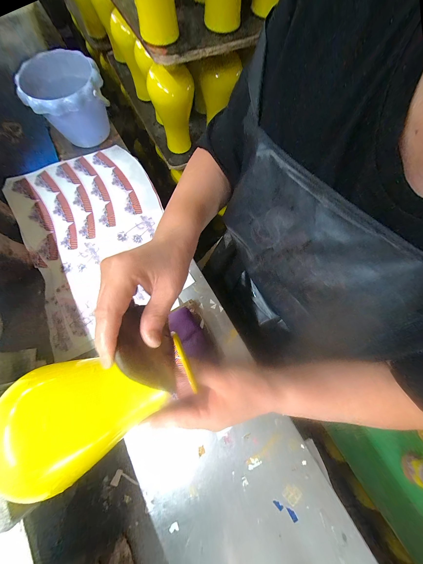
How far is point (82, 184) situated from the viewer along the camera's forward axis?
0.445 metres

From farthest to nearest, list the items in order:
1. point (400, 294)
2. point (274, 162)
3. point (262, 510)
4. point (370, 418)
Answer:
point (262, 510)
point (370, 418)
point (274, 162)
point (400, 294)

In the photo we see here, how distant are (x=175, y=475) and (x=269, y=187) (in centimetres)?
42.7

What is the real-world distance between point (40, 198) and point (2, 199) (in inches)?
2.33

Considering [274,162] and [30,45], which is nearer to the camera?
[274,162]

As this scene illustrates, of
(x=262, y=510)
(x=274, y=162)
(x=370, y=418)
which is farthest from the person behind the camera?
(x=262, y=510)

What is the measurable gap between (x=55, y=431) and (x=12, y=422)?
36mm

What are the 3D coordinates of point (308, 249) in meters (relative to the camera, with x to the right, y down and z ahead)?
(0.107, -0.036, 0.216)

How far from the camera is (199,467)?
0.989ft

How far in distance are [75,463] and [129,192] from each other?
1.480 ft

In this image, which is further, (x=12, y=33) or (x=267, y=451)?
(x=12, y=33)

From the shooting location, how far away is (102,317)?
0.500 feet

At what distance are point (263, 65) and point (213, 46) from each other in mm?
269

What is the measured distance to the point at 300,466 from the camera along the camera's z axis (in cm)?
30.6

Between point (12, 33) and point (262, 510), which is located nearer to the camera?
point (262, 510)

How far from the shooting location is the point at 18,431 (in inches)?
6.37

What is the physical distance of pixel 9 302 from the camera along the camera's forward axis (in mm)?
329

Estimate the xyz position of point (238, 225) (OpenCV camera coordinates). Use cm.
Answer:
(3.8, -8.1, 28.0)

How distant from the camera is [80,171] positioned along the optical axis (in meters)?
0.451

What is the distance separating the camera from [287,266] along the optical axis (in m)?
0.245

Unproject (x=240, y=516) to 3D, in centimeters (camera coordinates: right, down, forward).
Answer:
(4.4, 35.0, 29.2)

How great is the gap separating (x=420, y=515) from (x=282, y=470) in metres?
0.759

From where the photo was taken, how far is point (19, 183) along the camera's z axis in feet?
1.369
